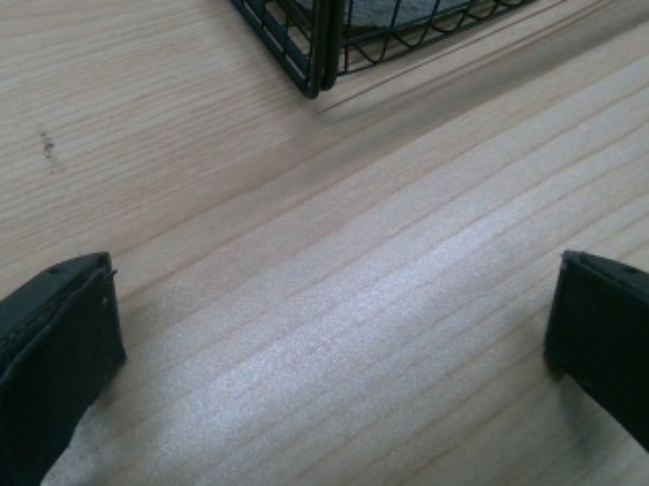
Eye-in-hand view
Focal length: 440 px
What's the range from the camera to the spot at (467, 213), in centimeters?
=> 11.5
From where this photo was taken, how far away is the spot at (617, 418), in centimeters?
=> 7.7
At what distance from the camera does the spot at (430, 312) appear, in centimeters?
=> 10.3
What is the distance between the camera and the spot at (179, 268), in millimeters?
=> 102
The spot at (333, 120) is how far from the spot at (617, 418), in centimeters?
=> 9.3
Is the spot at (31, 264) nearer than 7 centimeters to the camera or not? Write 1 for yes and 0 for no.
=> 0
